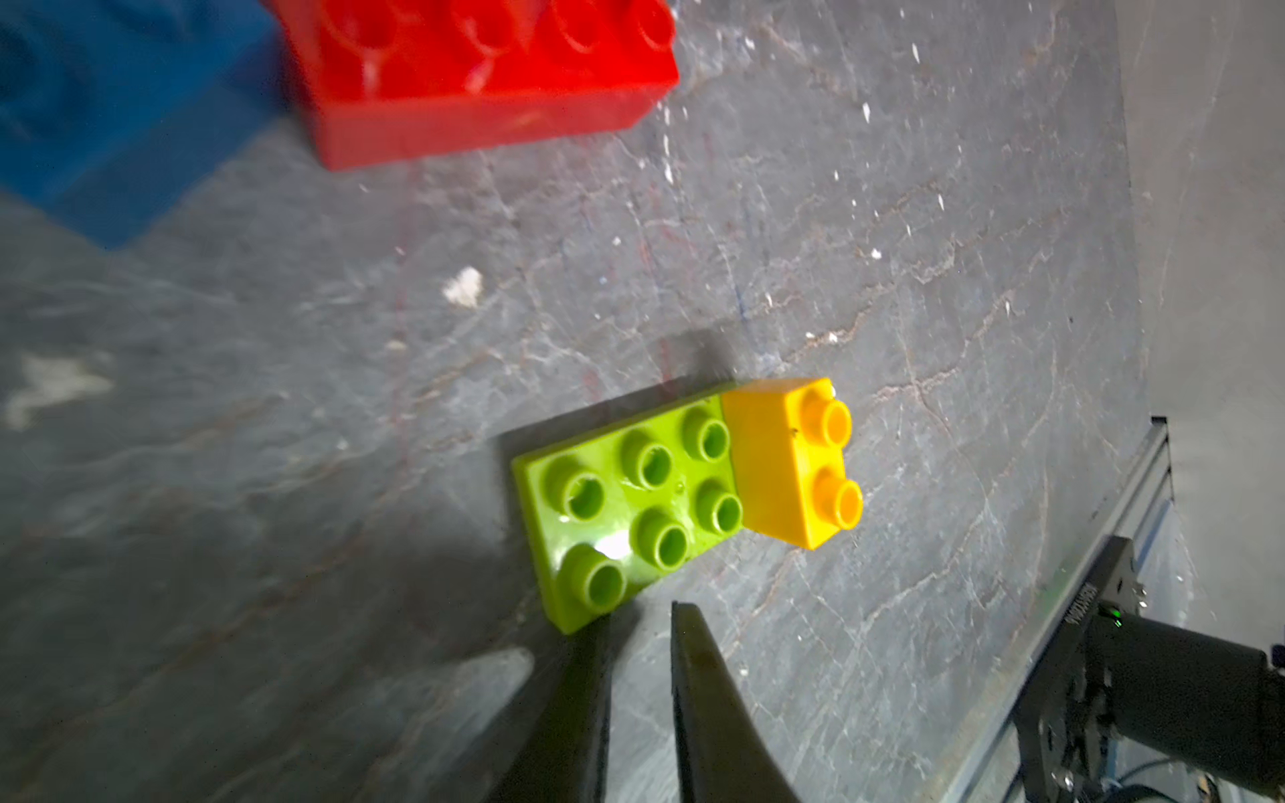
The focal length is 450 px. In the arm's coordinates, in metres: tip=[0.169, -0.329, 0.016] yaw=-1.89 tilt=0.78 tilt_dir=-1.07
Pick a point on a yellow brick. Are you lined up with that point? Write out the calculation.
Yellow brick: at (787, 419)
Going straight down, the gripper lands at: (625, 627)
Offset right in the picture: about 0.021 m
Offset up in the picture: about 0.044 m
Picture right, in the arm's axes = (cos(yaw), sin(yaw)) = (cos(-1.89), sin(-1.89)) = (-0.314, -0.949)
Picture up, in the arm's axes = (-sin(yaw), cos(yaw)) = (0.949, -0.314)
Move = offset right * picture right + offset up * picture up = 0.021 * (-0.314, -0.949) + 0.044 * (0.949, -0.314) = (0.035, -0.034) m
Goal = tip + move = (0.169, -0.329) + (0.035, -0.034) = (0.204, -0.363) m
Distance to move = sqrt(0.035^2 + (-0.034)^2) = 0.049 m
Lined up (within 0.02 m)? 0.049 >= 0.02, so no
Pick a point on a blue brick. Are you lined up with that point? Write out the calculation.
Blue brick: at (140, 87)
Going straight down, the gripper lands at: (625, 627)
Offset right in the picture: about -0.073 m
Offset up in the picture: about 0.077 m
Picture right, in the arm's axes = (cos(yaw), sin(yaw)) = (cos(-1.89), sin(-1.89)) = (-0.314, -0.949)
Picture up, in the arm's axes = (-sin(yaw), cos(yaw)) = (0.949, -0.314)
Move = offset right * picture right + offset up * picture up = -0.073 * (-0.314, -0.949) + 0.077 * (0.949, -0.314) = (0.096, 0.045) m
Goal = tip + move = (0.169, -0.329) + (0.096, 0.045) = (0.265, -0.284) m
Distance to move = sqrt(0.096^2 + 0.045^2) = 0.106 m
Lined up (within 0.02 m)? 0.106 >= 0.02, so no
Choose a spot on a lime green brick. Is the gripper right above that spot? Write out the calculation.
Lime green brick: at (631, 500)
Going straight down, the gripper lands at: (625, 627)
Offset right in the picture: about -0.006 m
Offset up in the picture: about 0.028 m
Picture right, in the arm's axes = (cos(yaw), sin(yaw)) = (cos(-1.89), sin(-1.89)) = (-0.314, -0.949)
Picture up, in the arm's axes = (-sin(yaw), cos(yaw)) = (0.949, -0.314)
Move = offset right * picture right + offset up * picture up = -0.006 * (-0.314, -0.949) + 0.028 * (0.949, -0.314) = (0.028, -0.003) m
Goal = tip + move = (0.169, -0.329) + (0.028, -0.003) = (0.197, -0.332) m
Distance to move = sqrt(0.028^2 + (-0.003)^2) = 0.028 m
Lined up (within 0.02 m)? 0.028 >= 0.02, so no
